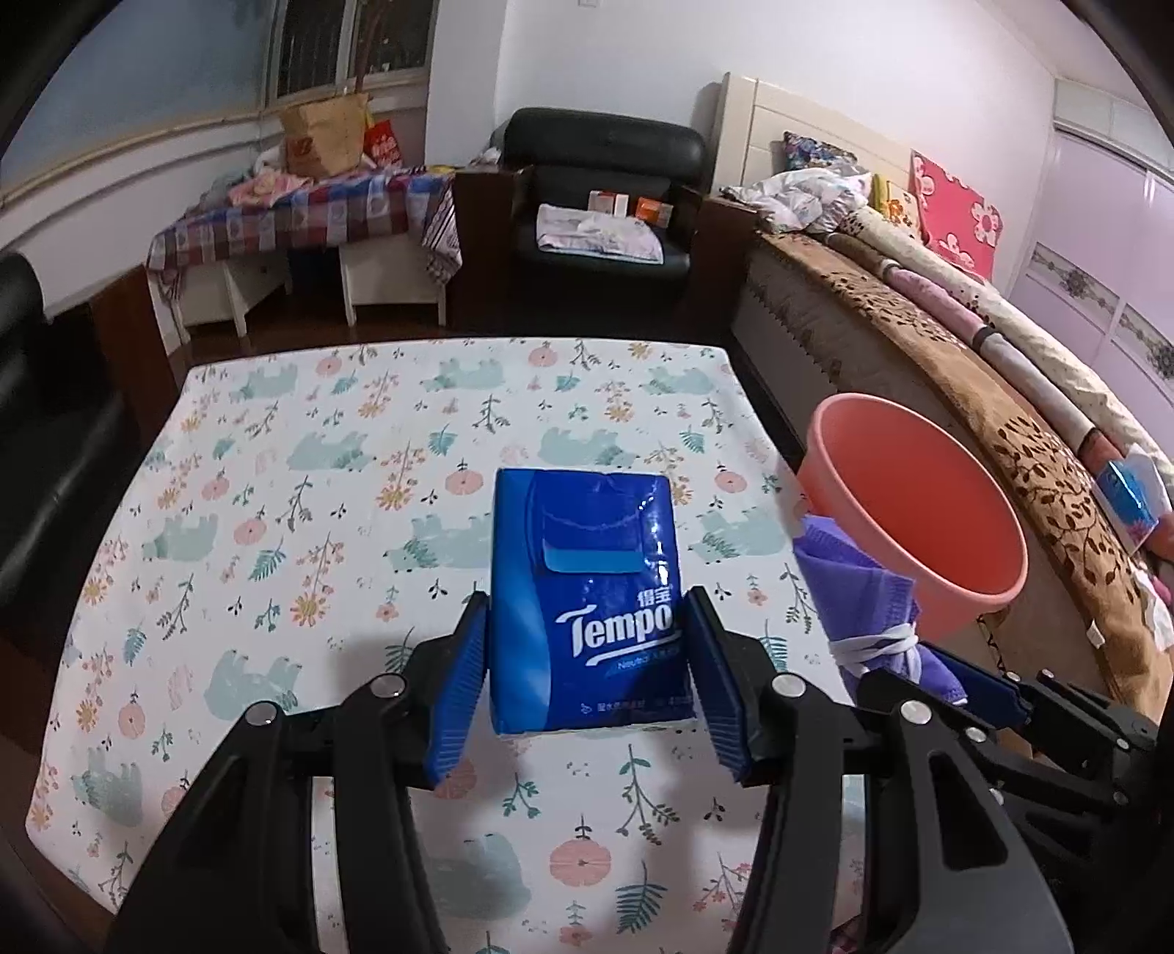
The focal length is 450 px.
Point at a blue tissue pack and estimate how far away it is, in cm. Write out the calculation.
Pixel: (585, 634)
Edges: (492, 602), (680, 589)
Span in pixels = sqrt((680 - 492)**2 + (602 - 589)**2) = 188 px
Actual span ~ 4.9 cm
Distance = focal length * actual span / span in pixels = 450 * 4.9 / 188 = 11.7 cm
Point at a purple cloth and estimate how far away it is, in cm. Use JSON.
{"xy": [862, 597], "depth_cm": 13.3}
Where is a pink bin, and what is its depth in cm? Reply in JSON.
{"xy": [902, 488], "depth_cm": 37.2}
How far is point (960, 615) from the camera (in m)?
0.20
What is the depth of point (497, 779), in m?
0.15
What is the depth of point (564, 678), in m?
0.10
